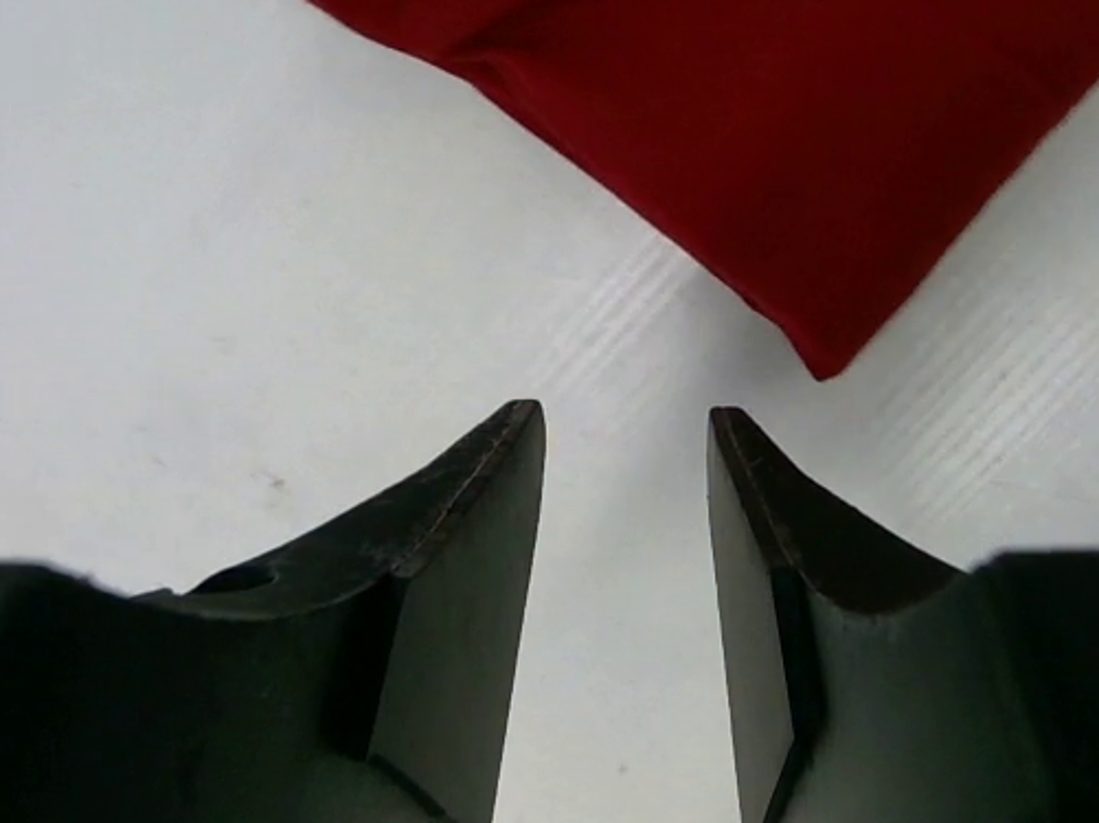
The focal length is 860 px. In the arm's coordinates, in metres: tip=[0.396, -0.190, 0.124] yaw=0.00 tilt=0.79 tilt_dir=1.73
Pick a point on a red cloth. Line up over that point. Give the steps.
Red cloth: at (799, 14)
Where the gripper would land: (695, 347)
Offset right in the picture: about 0.029 m
Offset up in the picture: about 0.088 m
Picture right, in the arm's axes = (cos(yaw), sin(yaw)) = (cos(0.00), sin(0.00)) = (1.000, 0.000)
Picture up, in the arm's axes = (-sin(yaw), cos(yaw)) = (0.000, 1.000)
Move = offset right * picture right + offset up * picture up = 0.029 * (1.000, 0.000) + 0.088 * (0.000, 1.000) = (0.029, 0.088) m
New position = tip + move = (0.396, -0.190) + (0.029, 0.088) = (0.425, -0.102) m
Length of the move = sqrt(0.029^2 + 0.088^2) = 0.093 m
Lined up already (within 0.02 m)? 0.093 >= 0.02, so no
